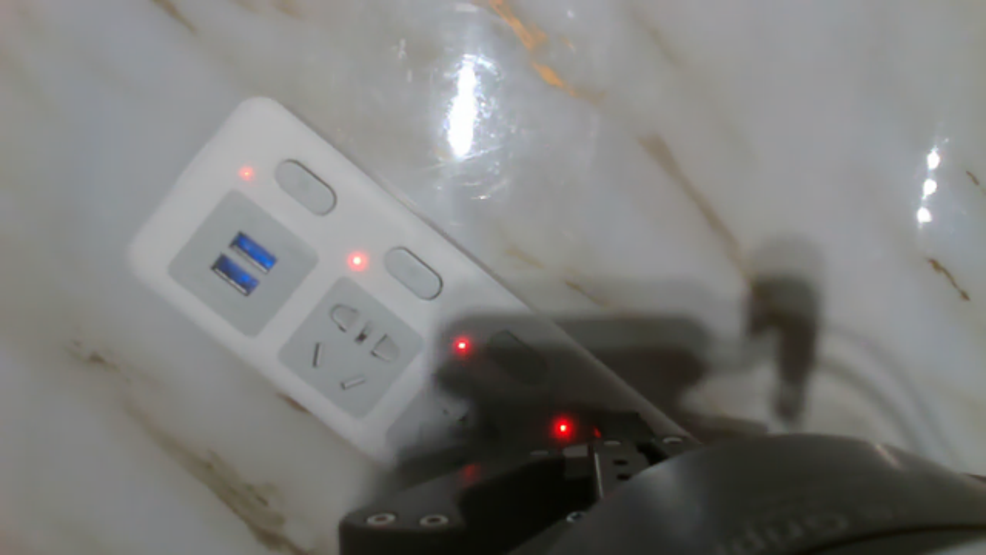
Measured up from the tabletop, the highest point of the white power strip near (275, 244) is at 0.030 metres.
